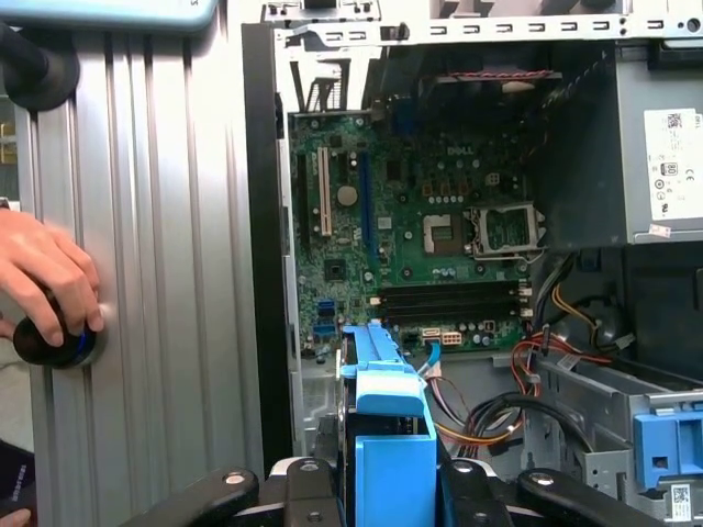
### From where this photo was taken, how far away is the black knob near (49,342)? Report lengths in inches. Use a full sentence.
The black knob near (49,342) appears at a camera distance of 14.9 inches.

### What depth would a depth sensor at the camera report for the spot at (646,96)? Report lengths in inches. Use a full sentence.
In this image, the depth of the spot at (646,96) is roughly 11.9 inches.

### distance from camera to the spot at (113,440)? Report lengths in inches. Use a full sentence.
The z-distance from the camera to the spot at (113,440) is 17.4 inches.

